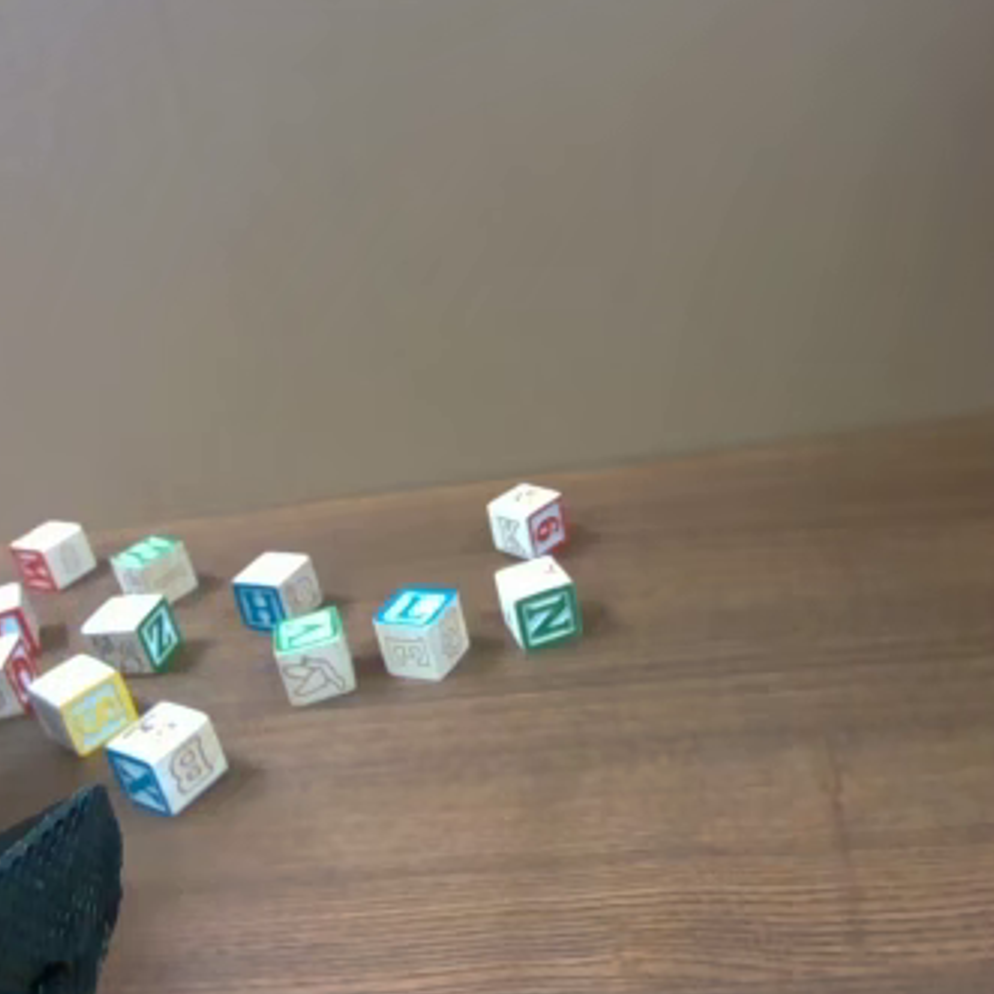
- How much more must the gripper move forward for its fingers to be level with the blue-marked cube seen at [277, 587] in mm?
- Roughly 354 millimeters
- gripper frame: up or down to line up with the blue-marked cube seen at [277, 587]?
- Down
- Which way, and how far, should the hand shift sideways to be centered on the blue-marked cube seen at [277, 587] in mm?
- Left: 161 millimeters
